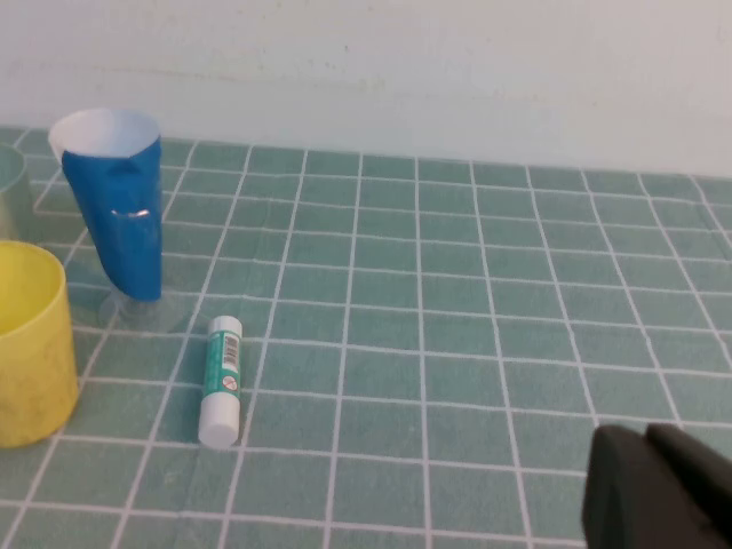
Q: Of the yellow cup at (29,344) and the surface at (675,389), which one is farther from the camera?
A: surface at (675,389)
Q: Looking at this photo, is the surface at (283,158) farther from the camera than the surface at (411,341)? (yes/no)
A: Yes.
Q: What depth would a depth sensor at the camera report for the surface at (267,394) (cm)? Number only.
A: 40.0
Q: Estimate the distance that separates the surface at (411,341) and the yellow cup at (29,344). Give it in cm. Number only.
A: 22.4
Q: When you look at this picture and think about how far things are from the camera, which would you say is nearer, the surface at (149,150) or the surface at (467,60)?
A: surface at (149,150)
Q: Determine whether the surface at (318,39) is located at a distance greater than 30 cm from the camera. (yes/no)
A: Yes.
